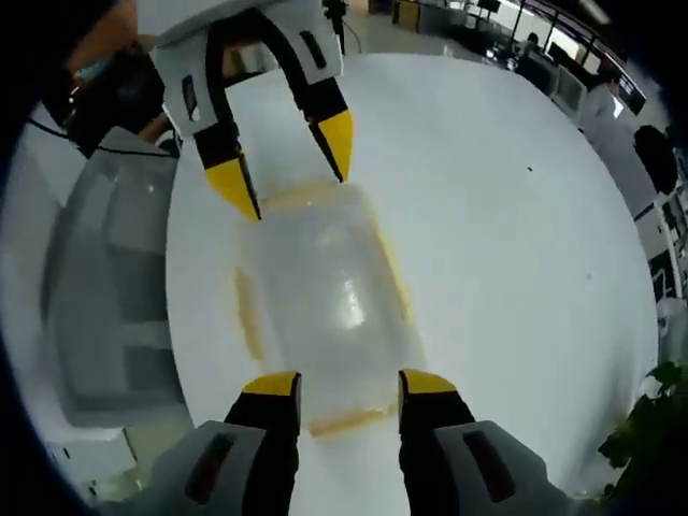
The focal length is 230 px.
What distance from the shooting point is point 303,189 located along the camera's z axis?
259mm

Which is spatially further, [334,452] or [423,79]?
[423,79]

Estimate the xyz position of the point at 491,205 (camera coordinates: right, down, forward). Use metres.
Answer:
(0.189, -0.076, 0.248)

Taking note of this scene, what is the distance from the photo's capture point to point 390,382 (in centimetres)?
18.9

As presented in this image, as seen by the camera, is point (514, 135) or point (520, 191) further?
point (514, 135)

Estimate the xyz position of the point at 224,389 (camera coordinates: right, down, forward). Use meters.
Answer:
(-0.129, 0.131, 0.187)

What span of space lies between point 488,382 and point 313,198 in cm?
28.3

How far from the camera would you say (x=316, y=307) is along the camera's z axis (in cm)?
21.5

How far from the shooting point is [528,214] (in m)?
0.244

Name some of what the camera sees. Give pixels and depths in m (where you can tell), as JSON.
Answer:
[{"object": "grey chair", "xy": [102, 290]}, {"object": "container", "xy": [323, 296], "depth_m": 0.218}]

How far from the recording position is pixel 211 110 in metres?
0.081

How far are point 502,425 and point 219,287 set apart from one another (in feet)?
1.170

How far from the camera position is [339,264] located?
0.748 ft

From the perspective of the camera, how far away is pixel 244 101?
13.76 inches

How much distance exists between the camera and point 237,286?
0.733ft

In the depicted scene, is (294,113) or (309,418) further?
(294,113)

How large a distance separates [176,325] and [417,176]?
1.142ft

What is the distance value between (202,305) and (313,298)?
0.131 meters
